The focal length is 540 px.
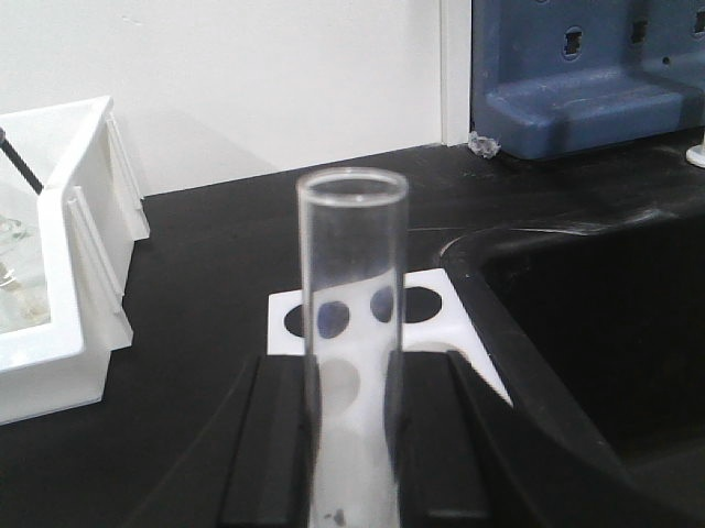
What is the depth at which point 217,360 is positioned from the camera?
1.048 ft

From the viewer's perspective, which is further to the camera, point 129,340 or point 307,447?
point 129,340

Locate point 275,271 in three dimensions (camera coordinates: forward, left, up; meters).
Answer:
(0.392, 0.055, -0.016)

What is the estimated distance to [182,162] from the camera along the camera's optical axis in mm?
527

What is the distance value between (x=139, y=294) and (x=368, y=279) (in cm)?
33.1

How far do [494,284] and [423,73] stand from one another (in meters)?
0.246

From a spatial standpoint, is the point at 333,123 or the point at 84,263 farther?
the point at 333,123

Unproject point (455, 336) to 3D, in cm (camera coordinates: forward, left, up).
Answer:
(18.0, -3.4, -2.9)

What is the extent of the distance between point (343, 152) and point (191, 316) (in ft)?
0.863

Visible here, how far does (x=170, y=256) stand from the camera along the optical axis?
0.427 meters

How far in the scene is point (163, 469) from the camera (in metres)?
0.261

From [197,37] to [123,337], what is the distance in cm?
28.0

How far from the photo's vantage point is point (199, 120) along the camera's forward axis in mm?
511

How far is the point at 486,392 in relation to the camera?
91 millimetres

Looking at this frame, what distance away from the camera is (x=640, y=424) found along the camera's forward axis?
516mm

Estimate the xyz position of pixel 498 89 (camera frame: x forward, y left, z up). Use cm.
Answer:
(51.7, -13.9, 15.1)

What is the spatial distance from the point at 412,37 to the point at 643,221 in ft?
0.862

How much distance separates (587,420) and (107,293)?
0.855 feet

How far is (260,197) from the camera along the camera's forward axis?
1.653 feet

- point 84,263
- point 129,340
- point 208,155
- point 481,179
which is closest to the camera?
point 84,263

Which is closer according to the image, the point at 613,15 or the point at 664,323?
the point at 664,323

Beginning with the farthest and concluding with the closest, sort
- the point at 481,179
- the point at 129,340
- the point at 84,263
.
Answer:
1. the point at 481,179
2. the point at 129,340
3. the point at 84,263

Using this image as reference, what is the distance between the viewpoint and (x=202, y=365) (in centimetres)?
31.6
